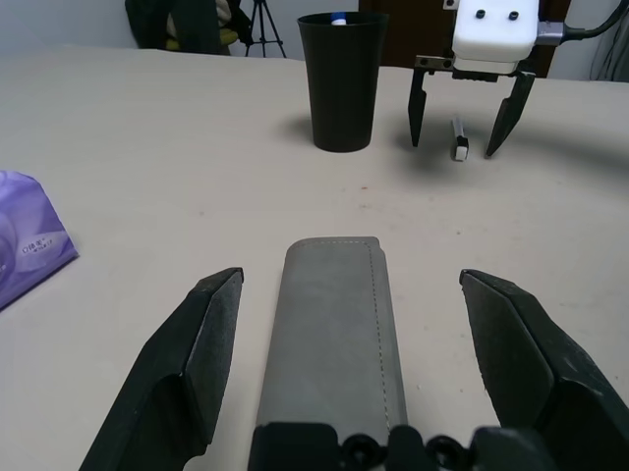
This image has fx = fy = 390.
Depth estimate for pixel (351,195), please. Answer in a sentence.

I'd estimate 318 mm.

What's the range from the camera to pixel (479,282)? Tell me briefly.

Maybe 107 mm.

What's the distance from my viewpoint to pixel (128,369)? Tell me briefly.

Roughly 192 mm.

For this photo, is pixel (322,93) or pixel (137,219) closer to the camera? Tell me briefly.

Should be pixel (137,219).

